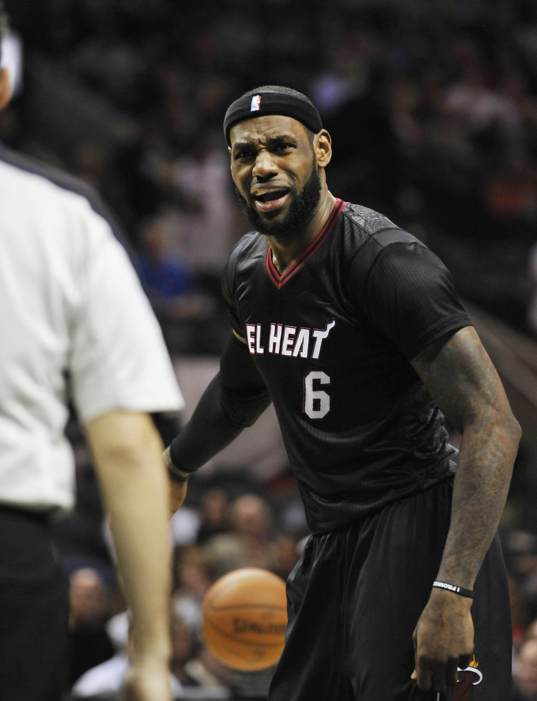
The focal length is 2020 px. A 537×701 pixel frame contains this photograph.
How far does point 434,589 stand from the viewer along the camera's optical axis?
17.3 feet

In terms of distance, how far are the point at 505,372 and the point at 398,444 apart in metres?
12.4

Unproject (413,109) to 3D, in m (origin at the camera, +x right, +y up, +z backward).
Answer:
(1.67, 2.78, -23.36)

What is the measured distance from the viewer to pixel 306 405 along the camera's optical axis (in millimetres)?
6031

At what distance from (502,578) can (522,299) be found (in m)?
14.2

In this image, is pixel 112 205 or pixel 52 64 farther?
pixel 52 64

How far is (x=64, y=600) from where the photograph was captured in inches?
140

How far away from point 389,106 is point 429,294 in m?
17.9

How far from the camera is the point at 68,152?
22.5 m

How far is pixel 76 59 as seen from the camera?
23.9 m

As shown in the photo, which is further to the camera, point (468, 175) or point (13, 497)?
point (468, 175)

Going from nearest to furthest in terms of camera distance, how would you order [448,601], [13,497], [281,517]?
[13,497] < [448,601] < [281,517]

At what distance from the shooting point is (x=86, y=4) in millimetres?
24453

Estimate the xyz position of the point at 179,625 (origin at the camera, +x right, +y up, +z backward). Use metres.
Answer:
(-0.58, -1.80, -13.23)

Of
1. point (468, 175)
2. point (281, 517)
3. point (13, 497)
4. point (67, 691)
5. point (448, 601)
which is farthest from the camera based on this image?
point (468, 175)

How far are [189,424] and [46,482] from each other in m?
4.02

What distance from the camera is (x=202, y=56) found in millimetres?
24516

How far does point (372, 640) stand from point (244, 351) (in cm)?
168

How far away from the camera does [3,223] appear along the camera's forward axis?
3.43 metres

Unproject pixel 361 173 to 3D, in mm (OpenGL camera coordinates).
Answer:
(913, 1736, -19844)

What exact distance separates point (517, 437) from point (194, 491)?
11.9 metres

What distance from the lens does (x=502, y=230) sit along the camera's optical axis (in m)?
21.3

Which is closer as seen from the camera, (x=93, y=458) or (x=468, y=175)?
(x=93, y=458)
